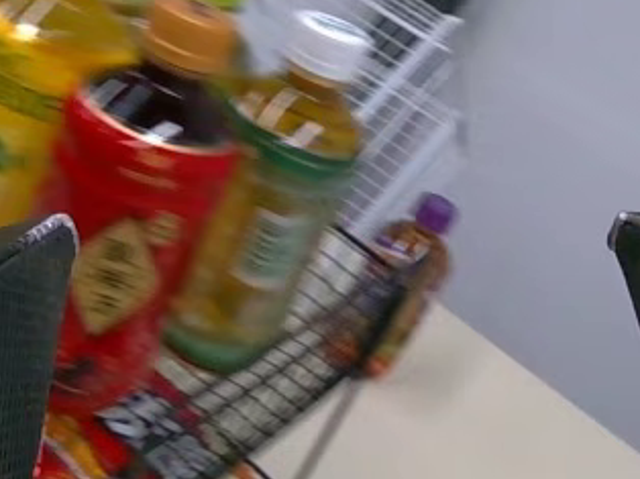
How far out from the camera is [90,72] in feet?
0.839

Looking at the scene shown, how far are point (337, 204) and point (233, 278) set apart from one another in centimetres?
5.2

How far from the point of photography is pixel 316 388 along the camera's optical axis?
40.0 centimetres

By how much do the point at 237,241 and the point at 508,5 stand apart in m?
0.550

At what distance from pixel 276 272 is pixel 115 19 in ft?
0.397

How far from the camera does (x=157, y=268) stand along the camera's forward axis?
27.8 cm

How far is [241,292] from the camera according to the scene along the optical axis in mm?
334

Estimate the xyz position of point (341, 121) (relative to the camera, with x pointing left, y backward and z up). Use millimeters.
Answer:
(-9, -316, 47)

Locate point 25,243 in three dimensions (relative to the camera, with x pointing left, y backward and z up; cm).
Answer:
(3.1, -8.3, 0.0)

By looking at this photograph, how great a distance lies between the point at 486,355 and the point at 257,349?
40.8cm

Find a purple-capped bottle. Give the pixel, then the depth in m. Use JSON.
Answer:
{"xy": [406, 253], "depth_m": 0.612}

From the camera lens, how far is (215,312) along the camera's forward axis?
0.339 metres

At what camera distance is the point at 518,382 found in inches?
28.15

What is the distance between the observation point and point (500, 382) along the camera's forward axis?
2.308 ft

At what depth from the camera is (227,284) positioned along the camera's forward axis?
0.330 m
